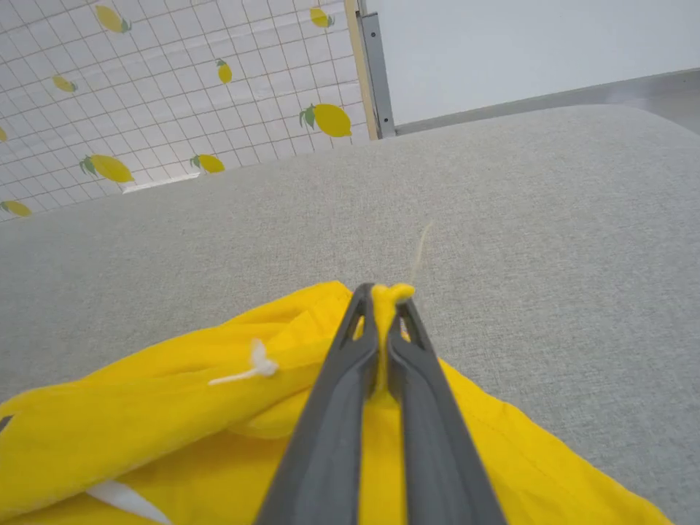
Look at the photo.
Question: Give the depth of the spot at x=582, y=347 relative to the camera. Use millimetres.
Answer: 186 mm

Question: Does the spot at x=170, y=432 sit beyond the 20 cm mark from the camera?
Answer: no

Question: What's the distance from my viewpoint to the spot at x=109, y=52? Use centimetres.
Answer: 77.9 cm

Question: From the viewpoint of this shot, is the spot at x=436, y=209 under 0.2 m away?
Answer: no

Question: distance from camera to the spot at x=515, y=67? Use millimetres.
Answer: 990 mm

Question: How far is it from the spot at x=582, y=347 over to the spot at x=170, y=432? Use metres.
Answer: 0.205 m

